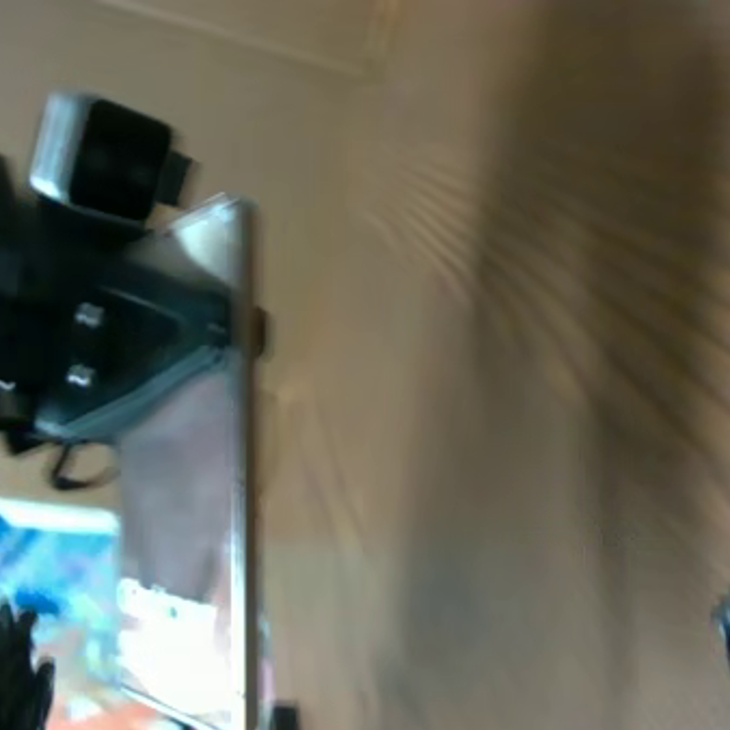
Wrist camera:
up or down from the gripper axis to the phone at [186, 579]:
down
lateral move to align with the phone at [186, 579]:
54 mm left
